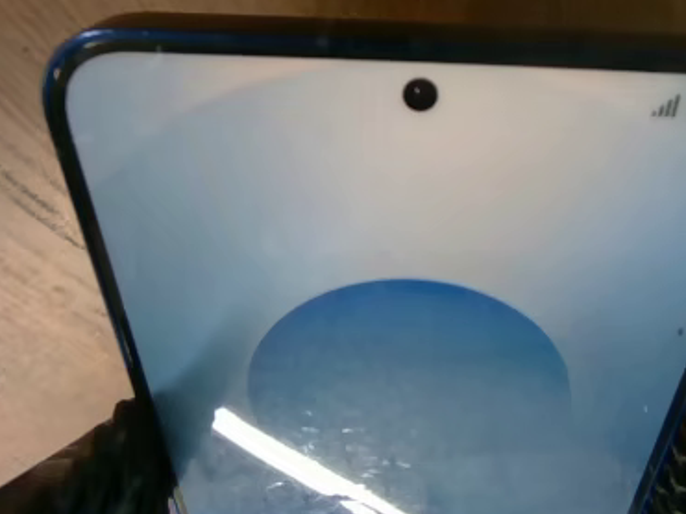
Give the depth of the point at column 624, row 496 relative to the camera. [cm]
8.9 cm.
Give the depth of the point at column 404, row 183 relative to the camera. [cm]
6.5 cm.
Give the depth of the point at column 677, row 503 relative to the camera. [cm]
8.3 cm.
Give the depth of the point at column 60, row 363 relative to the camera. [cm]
19.9 cm.
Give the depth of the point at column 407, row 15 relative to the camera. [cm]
12.1 cm.
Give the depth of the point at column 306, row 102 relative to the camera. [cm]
6.2 cm.
